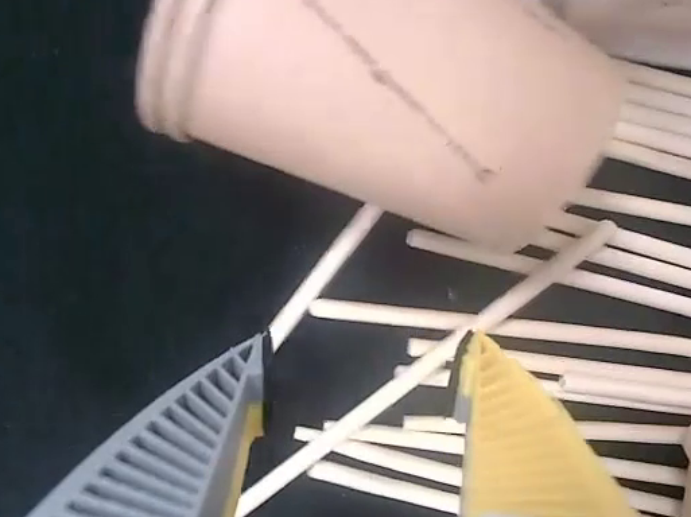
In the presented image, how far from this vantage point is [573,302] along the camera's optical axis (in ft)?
0.624

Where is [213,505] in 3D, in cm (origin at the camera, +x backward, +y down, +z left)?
(-9.0, 3.7, 2.0)

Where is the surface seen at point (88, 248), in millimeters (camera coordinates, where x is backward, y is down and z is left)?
(-185, -3, 78)

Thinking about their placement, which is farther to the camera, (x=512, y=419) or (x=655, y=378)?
(x=655, y=378)

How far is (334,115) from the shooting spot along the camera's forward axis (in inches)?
4.96

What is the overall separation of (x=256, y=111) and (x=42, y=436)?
0.129 meters

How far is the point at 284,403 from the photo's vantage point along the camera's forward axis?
189 mm

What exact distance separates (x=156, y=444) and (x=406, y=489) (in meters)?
0.115

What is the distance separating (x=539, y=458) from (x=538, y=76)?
0.075 meters

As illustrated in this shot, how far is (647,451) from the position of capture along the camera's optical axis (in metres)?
0.194

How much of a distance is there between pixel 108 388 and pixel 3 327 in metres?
0.037

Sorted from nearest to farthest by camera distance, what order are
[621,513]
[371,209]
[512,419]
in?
[621,513], [512,419], [371,209]

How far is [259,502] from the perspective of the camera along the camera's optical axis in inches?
7.41

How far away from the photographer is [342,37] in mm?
118

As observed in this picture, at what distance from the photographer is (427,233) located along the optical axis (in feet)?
0.612

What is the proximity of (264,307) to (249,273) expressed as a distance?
0.037 feet

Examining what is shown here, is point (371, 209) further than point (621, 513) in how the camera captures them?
Yes

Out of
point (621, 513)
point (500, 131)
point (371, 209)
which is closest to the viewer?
point (621, 513)

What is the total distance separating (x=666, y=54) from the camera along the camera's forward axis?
0.585ft

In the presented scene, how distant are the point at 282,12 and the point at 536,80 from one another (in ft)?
0.174

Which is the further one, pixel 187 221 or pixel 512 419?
pixel 187 221

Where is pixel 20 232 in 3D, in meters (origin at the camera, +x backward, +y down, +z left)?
(-0.185, -0.008, 0.098)

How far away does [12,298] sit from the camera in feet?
0.608
